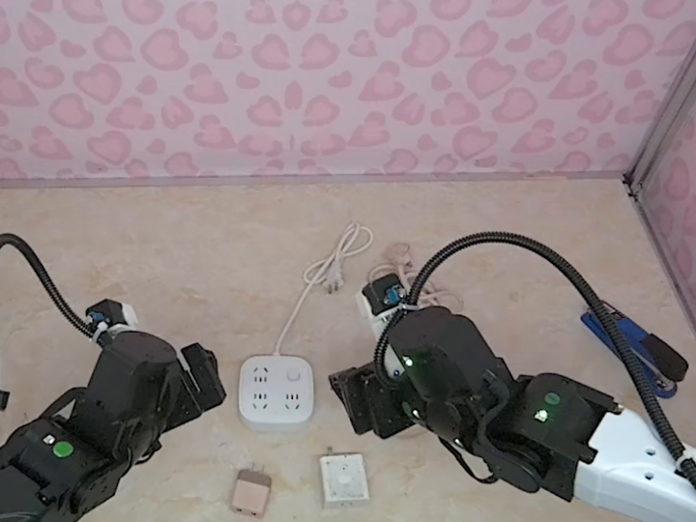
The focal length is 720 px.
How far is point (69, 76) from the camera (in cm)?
111.2
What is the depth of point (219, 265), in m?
1.124
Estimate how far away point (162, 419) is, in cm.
64.5
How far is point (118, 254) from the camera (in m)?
1.144
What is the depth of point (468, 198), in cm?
121.6
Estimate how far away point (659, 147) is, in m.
1.198
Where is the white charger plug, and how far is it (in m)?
(344, 476), 0.876 m
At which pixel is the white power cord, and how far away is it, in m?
(319, 272), 1.094 m
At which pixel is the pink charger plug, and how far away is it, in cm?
(252, 485), 88.1 cm
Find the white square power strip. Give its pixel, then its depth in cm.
(275, 391), 95.1 cm
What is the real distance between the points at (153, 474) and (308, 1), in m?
0.675
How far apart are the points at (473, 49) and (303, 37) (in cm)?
25.5
